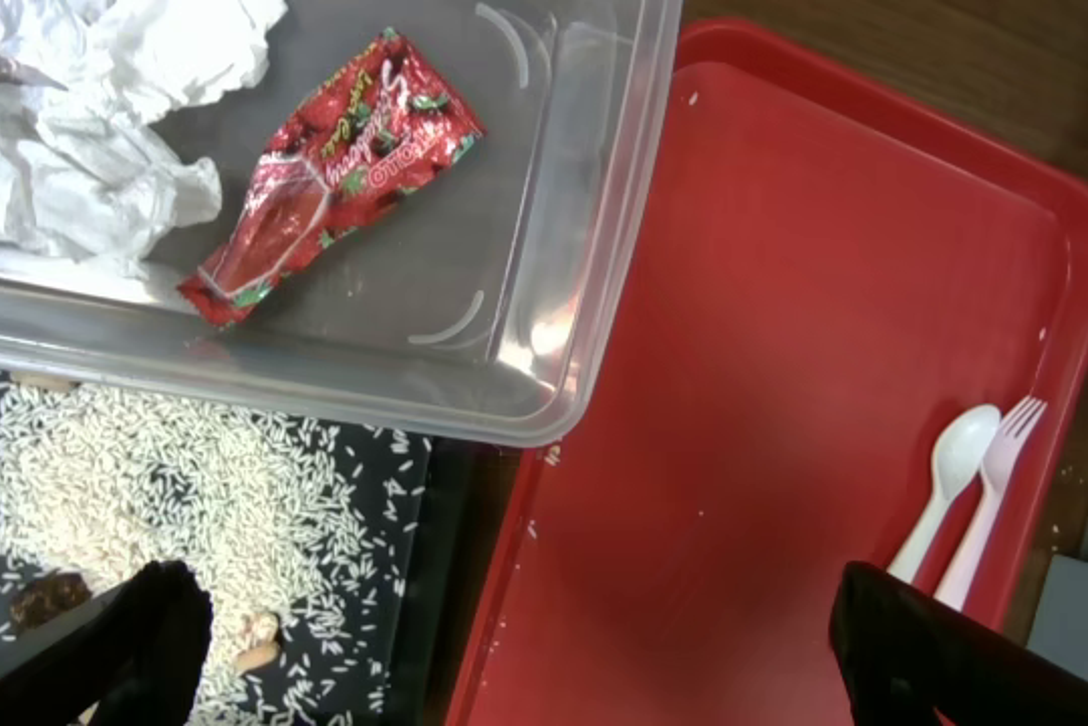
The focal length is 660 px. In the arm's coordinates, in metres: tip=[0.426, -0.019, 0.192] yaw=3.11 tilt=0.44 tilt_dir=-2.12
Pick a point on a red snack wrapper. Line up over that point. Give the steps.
Red snack wrapper: pixel (333, 176)
Where the gripper would land: (418, 404)
Offset right in the picture ≈ -0.034 m
Offset up in the picture ≈ 0.094 m
Picture right, in the arm's axes = (cos(yaw), sin(yaw)) = (cos(3.11), sin(3.11)) = (-1.000, 0.032)
Picture up, in the arm's axes = (-sin(yaw), cos(yaw)) = (-0.032, -1.000)
Move = offset right · picture right + offset up · picture up = -0.034 · (-1.000, 0.032) + 0.094 · (-0.032, -1.000) = (0.031, -0.095) m
Goal = tip + move = (0.426, -0.019) + (0.031, -0.095) = (0.457, -0.114) m
Length of the move = √(0.031² + (-0.095)²) = 0.100 m
Lined up before moving (within 0.02 m)? 0.100 ≥ 0.02, so no
